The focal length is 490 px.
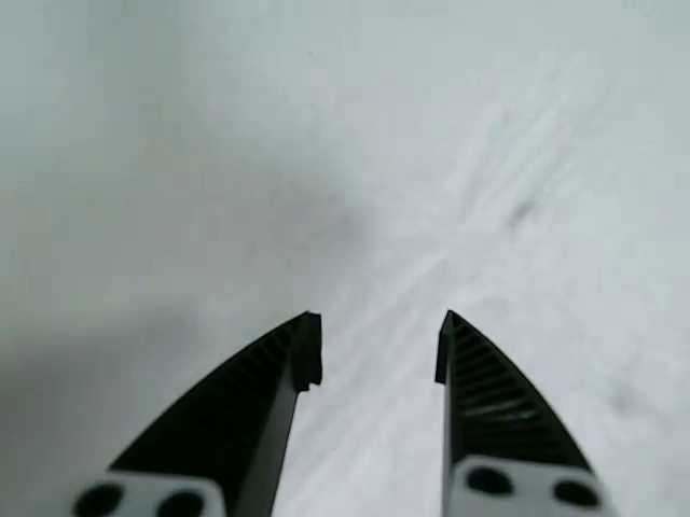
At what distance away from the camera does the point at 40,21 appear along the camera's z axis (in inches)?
6.63

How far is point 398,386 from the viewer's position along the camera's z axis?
0.16 m

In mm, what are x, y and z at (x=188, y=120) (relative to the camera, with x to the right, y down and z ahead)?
(-54, -48, 168)

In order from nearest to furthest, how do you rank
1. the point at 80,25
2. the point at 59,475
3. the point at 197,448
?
1. the point at 197,448
2. the point at 59,475
3. the point at 80,25

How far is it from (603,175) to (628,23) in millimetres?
64

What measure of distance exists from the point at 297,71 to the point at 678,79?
0.15 metres

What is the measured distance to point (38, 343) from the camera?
15.4cm

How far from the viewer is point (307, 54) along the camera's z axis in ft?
0.58

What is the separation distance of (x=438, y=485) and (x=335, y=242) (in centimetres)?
8.6

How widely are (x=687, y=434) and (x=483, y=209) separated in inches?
4.16

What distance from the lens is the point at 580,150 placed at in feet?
0.59

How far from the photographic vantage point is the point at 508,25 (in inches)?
7.28

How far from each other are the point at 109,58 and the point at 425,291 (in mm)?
135

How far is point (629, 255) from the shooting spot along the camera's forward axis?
0.578 ft

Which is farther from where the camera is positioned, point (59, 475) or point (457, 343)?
point (59, 475)

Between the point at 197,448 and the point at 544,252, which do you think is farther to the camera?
the point at 544,252

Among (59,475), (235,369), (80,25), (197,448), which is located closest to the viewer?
(197,448)

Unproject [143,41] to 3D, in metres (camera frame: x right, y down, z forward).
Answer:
(-0.070, -0.076, 0.171)

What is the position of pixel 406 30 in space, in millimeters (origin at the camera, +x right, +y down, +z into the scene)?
(23, -84, 181)

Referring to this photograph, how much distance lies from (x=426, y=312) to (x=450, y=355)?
54 mm

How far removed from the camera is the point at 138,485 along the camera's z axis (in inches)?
2.92

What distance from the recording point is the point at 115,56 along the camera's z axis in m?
0.17

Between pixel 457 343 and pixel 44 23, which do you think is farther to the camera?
pixel 44 23
